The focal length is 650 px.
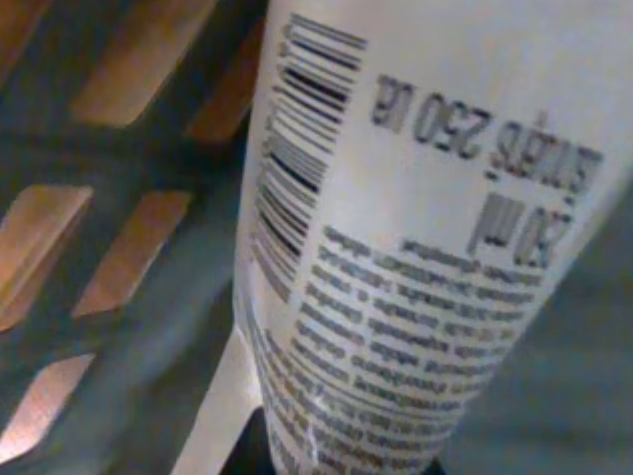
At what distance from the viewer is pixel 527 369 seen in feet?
0.37

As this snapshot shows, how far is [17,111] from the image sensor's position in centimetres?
7.0

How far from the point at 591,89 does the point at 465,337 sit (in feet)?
0.10

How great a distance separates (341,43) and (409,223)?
0.02 metres

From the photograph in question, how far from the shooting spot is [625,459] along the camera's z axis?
11.0 cm

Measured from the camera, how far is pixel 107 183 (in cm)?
8.9

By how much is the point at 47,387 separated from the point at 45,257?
3.3 centimetres

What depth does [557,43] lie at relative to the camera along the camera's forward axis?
6.3 cm

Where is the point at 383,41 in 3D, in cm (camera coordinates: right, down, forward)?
(0.7, -2.0, 6.6)

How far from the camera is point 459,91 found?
2.55 inches

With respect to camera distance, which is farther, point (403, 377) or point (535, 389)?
point (535, 389)

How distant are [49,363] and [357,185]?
0.07 meters

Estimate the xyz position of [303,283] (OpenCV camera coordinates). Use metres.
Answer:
(-0.001, 0.005, 0.078)

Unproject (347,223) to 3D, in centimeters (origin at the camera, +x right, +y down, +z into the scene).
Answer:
(0.4, -0.2, 7.3)

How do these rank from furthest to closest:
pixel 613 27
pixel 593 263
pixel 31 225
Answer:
1. pixel 593 263
2. pixel 31 225
3. pixel 613 27

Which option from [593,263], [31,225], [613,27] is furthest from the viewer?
[593,263]

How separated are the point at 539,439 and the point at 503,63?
0.249 feet

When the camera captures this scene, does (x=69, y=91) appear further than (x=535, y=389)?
No

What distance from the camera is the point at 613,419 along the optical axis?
0.11m

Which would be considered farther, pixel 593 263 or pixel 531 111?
pixel 593 263

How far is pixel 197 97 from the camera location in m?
0.09

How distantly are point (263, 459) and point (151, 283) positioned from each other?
0.05 m

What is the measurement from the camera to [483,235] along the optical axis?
6.9cm
